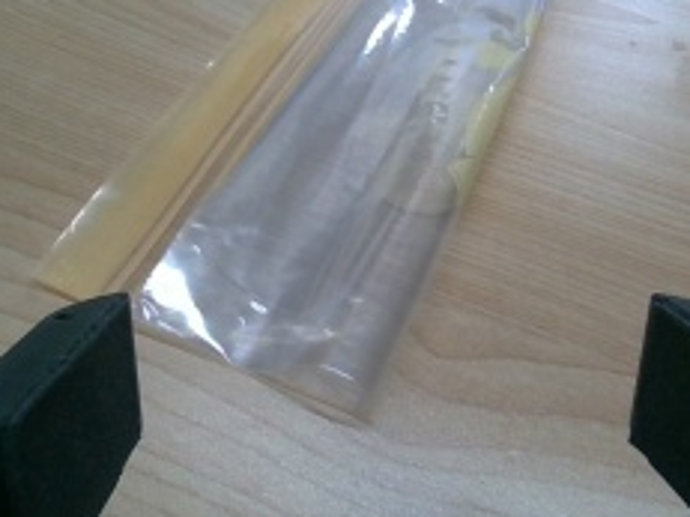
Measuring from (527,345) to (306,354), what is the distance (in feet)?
0.18

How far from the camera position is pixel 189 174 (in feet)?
0.63

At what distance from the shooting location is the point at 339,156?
197 mm

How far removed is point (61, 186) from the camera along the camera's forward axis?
188mm

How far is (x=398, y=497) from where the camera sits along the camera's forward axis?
0.457 feet

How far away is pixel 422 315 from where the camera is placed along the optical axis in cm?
16.7

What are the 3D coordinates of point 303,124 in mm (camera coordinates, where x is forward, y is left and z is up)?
(204, 13, 42)

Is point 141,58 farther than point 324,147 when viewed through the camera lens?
Yes

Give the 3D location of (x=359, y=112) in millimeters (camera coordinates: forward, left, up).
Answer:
(208, -4, 46)

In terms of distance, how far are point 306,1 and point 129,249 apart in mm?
122

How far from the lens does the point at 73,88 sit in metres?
0.21

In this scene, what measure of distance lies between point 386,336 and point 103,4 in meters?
0.17

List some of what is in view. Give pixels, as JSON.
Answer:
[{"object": "clear glossy plastic sleeve", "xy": [353, 189]}]

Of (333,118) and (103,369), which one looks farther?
(333,118)

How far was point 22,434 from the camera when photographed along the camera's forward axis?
0.06 m

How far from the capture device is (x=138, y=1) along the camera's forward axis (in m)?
0.24

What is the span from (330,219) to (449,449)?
0.07 meters

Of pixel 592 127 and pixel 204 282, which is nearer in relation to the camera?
pixel 204 282
